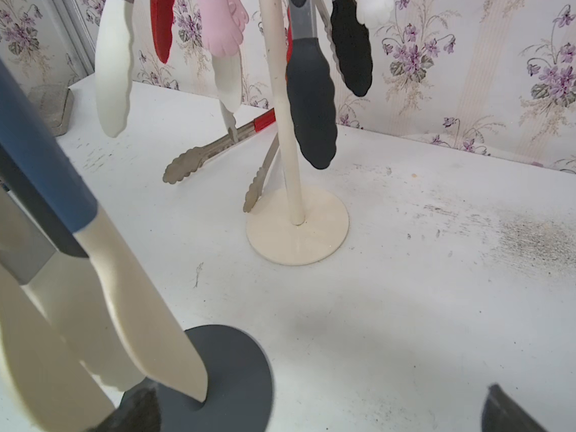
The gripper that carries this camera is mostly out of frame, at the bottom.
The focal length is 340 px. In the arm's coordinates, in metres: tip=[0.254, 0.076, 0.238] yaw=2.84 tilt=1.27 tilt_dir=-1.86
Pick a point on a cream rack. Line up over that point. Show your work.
Cream rack: pixel (296, 228)
Spot straight below the gripper: below the image
Error right in the image ≈ -0.033 m
Error up in the image ≈ 0.285 m
Image right, in the arm's axes = (cos(yaw), sin(yaw)) = (cos(2.84), sin(2.84)) = (-0.955, 0.297)
Image up, in the arm's axes = (-sin(yaw), cos(yaw)) = (-0.297, -0.955)
Move = error right × image right + error up × image up = -0.033 × (-0.955, 0.297) + 0.285 × (-0.297, -0.955) = (-0.053, -0.282) m
New position = tip + move = (0.254, 0.076) + (-0.053, -0.282) = (0.201, -0.206) m
Length of the move = √((-0.053)² + (-0.282)²) = 0.287 m
Lined up to begin with (within 0.02 m)? 0.287 ≥ 0.02, so no
